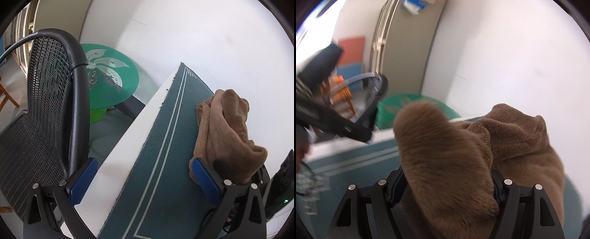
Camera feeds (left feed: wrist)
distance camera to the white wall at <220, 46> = 344 millimetres
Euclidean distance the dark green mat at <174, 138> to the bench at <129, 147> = 87 millimetres
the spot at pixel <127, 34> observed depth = 470 millimetres
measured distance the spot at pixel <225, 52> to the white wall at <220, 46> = 37 millimetres
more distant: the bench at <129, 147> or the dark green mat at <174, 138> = the dark green mat
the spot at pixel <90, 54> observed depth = 422 millimetres
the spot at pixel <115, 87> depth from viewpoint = 407 millimetres
